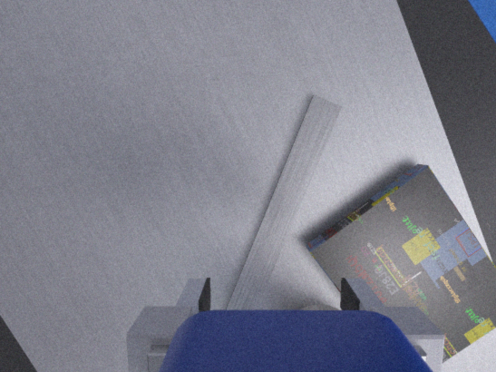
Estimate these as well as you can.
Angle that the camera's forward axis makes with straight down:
7 deg
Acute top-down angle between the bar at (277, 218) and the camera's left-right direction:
69 deg
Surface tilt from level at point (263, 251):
0 deg
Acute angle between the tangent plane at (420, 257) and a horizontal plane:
0 deg
